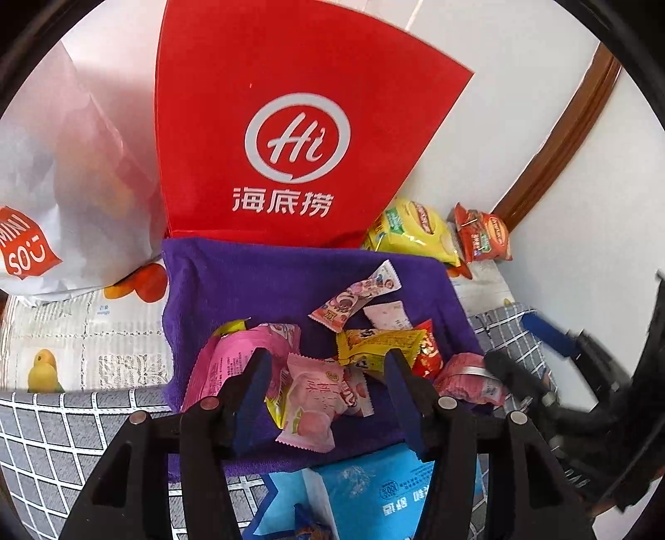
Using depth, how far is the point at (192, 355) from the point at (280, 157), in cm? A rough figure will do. 18
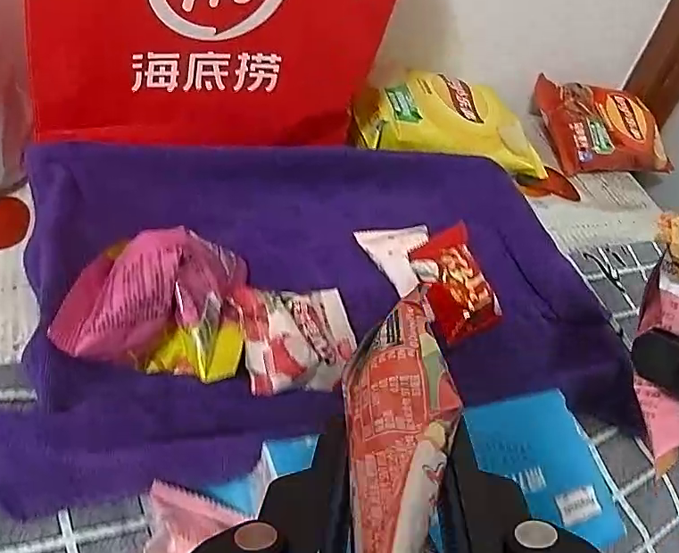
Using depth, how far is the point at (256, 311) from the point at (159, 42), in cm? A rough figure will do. 17
